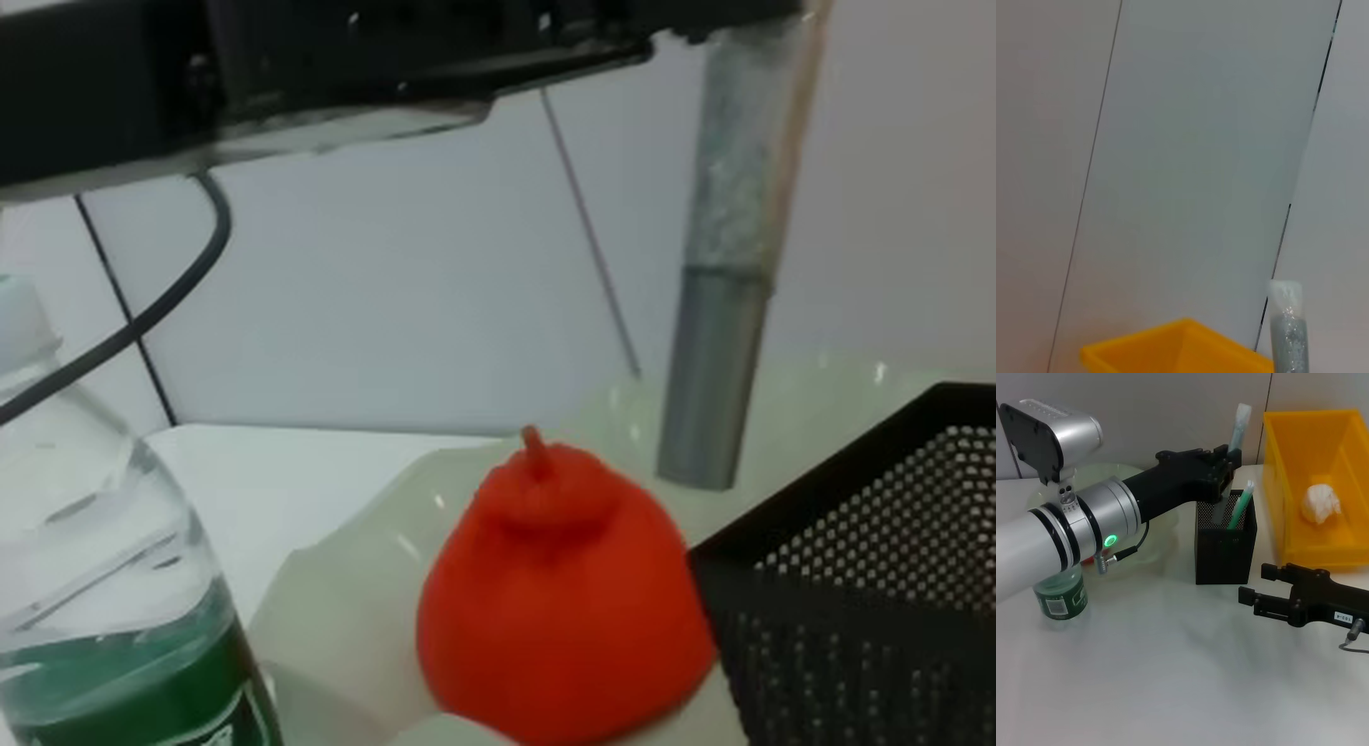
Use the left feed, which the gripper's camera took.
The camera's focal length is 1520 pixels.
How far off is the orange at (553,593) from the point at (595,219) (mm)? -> Roughly 223 millimeters in a straight line.
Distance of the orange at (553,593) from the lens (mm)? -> Approximately 415 millimeters.
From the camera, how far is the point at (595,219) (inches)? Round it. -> Roughly 24 inches from the viewpoint.
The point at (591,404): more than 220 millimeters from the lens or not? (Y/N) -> Y
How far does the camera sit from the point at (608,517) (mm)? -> The depth is 431 millimeters.
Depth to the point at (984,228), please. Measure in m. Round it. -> About 0.48 meters from the camera.
